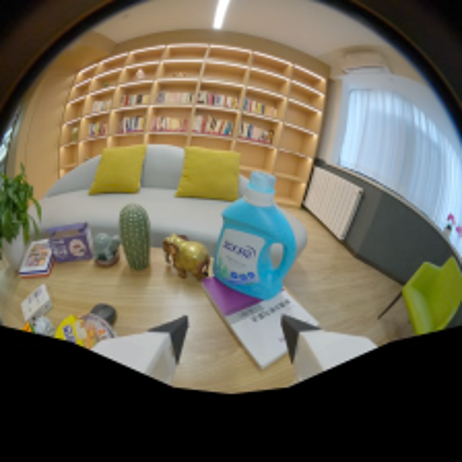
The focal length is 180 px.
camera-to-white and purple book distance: 35.9 cm
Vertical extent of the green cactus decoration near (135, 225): 17.8 cm
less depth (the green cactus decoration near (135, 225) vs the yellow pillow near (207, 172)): the green cactus decoration
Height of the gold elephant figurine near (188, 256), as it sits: 10.1 cm
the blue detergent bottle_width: 15.2 cm
